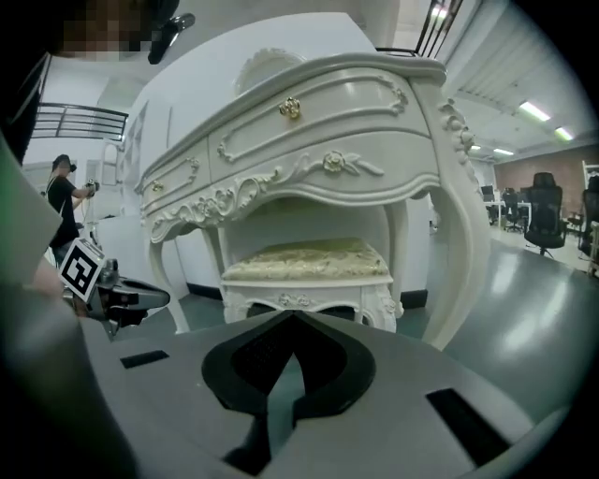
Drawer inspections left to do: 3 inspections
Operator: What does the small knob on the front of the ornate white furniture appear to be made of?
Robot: The knob appears to be made of gold-coloured metal.
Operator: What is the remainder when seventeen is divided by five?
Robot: Two
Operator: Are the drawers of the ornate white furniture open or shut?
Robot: The drawers are shut.
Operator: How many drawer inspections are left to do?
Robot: There are 3 inspections left to do.
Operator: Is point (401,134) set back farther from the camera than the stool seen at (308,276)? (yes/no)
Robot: No
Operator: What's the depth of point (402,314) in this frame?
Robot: 543 mm
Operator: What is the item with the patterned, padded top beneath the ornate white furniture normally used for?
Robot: Sitting on
